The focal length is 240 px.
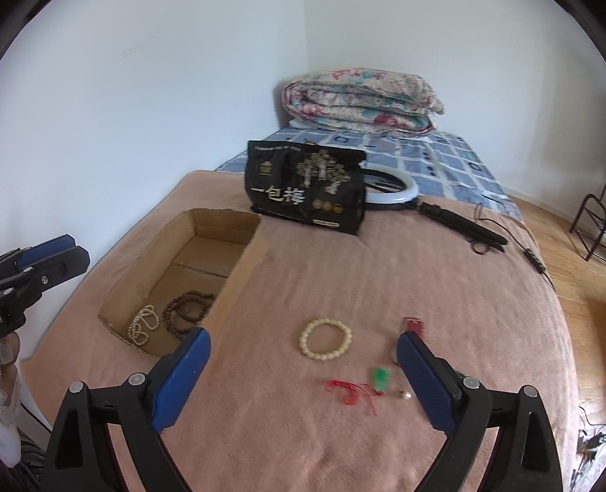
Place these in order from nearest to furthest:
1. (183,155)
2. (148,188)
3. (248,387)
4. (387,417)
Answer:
(387,417) < (248,387) < (148,188) < (183,155)

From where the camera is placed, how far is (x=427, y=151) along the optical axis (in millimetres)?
870

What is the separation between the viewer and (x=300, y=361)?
0.26m

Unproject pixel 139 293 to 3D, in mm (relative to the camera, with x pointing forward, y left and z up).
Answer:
(319, 262, -72)

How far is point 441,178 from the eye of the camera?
2.189 ft

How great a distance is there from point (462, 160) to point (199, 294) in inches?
42.58

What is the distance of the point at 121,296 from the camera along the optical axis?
285mm

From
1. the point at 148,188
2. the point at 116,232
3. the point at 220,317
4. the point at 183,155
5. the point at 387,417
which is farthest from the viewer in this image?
the point at 183,155

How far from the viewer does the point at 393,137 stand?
39.36 inches

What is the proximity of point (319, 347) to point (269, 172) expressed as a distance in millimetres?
327

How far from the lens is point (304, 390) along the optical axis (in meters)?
0.23

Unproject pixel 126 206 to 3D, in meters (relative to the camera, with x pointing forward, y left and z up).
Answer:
(0.484, 0.437, 0.106)

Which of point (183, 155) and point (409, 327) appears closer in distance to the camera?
point (409, 327)

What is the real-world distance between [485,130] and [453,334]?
5.193 feet

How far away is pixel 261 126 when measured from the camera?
996 mm

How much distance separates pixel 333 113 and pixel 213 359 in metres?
1.10

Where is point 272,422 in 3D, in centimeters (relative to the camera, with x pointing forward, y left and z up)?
(20.4, 3.1, -18.3)

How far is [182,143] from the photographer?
61.3 centimetres

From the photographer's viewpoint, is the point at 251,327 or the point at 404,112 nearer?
the point at 251,327

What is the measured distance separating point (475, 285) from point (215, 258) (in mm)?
440

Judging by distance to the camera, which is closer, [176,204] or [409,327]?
[409,327]

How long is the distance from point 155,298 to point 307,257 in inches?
10.14

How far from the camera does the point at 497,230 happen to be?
0.43 m
